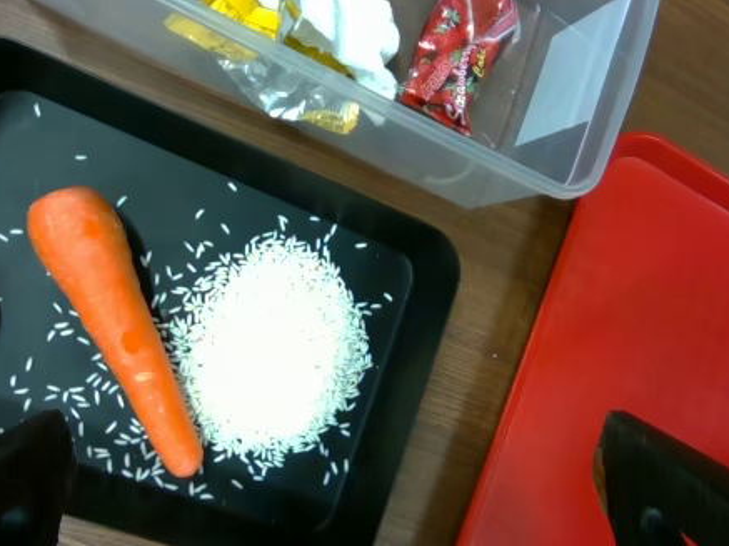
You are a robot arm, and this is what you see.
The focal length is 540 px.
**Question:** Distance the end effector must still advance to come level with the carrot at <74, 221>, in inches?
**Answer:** roughly 6.0 in

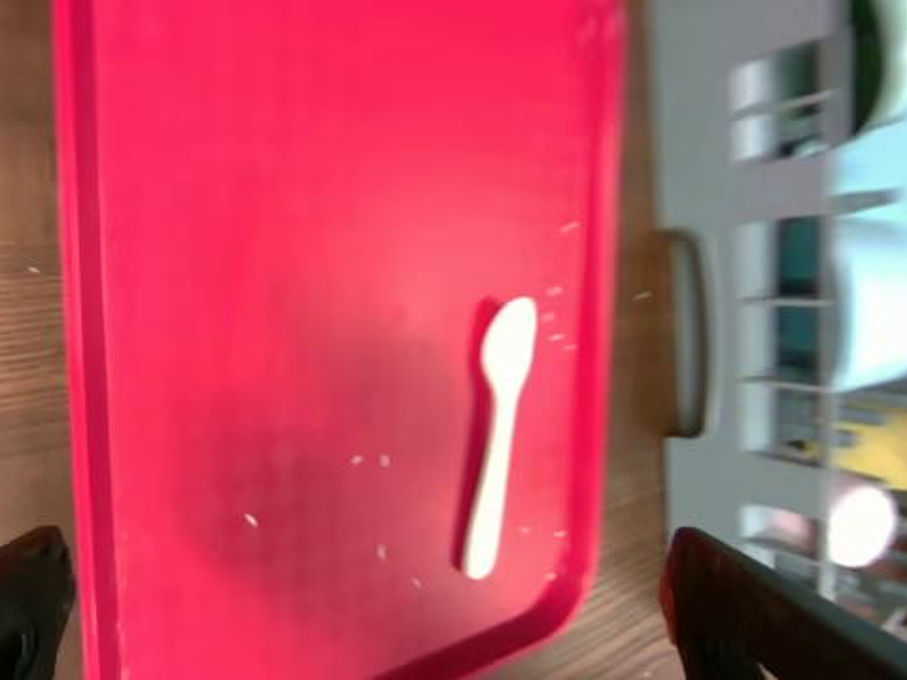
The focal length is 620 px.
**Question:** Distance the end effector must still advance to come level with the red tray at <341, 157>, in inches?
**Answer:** roughly 8.6 in

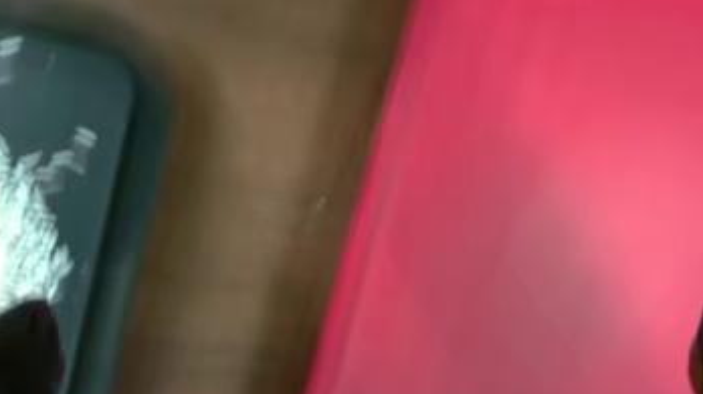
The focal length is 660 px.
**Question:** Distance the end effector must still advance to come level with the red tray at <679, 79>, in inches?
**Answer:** roughly 7.3 in

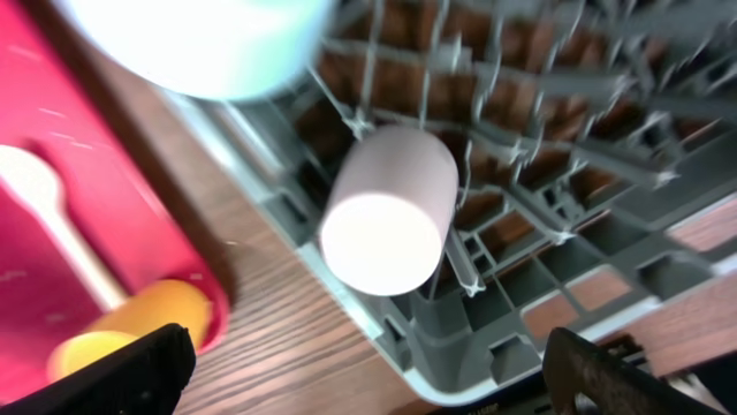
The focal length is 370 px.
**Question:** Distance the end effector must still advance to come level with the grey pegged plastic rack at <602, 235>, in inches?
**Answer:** roughly 5.8 in

